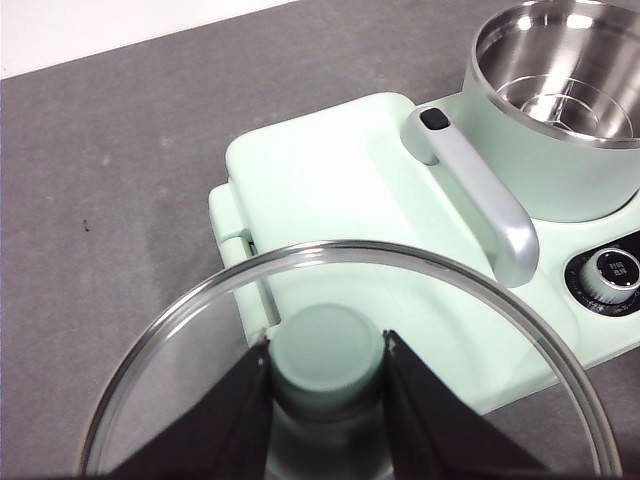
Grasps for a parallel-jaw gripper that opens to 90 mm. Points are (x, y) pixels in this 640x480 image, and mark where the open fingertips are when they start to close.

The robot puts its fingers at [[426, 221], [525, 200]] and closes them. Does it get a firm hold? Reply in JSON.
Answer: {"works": true}

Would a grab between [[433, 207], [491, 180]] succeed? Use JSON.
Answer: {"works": true}

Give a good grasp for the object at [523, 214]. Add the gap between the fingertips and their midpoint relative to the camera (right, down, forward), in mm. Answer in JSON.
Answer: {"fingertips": [[425, 221], [523, 196]], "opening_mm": 69, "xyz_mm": [98, -21, 302]}

